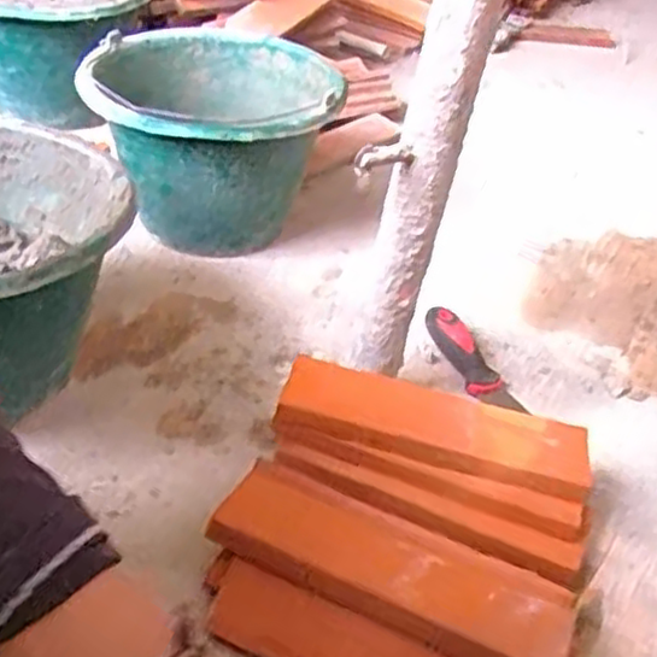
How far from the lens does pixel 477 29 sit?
511mm

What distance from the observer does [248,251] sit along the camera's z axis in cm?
90.5

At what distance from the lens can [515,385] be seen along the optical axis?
2.558ft

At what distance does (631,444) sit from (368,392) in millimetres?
248

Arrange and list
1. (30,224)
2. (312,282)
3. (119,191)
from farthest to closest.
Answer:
1. (312,282)
2. (30,224)
3. (119,191)

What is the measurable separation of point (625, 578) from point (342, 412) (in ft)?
0.77

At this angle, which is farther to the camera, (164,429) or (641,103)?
(641,103)

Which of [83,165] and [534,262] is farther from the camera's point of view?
[534,262]

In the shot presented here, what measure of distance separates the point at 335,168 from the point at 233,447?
0.52 m

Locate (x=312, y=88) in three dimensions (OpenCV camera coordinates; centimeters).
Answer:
(-1.8, -27.2, 93.9)

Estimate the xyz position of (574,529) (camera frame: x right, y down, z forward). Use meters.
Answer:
(0.170, 0.139, 0.583)

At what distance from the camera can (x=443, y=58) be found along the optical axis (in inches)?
20.42

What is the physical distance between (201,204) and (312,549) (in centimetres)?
41.6

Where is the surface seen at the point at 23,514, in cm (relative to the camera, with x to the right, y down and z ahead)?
(-10.7, 6.5, 29.7)

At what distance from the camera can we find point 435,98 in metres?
0.53

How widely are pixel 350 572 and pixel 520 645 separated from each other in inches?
4.22

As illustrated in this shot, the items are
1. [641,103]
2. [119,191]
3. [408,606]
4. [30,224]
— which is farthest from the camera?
[641,103]

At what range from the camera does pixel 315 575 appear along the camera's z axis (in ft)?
1.72

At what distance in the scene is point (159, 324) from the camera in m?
0.80

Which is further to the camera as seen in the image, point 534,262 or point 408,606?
point 534,262

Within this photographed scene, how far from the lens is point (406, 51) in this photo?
147.1 cm

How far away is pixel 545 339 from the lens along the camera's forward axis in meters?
0.83

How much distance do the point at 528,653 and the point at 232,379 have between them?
13.92 inches
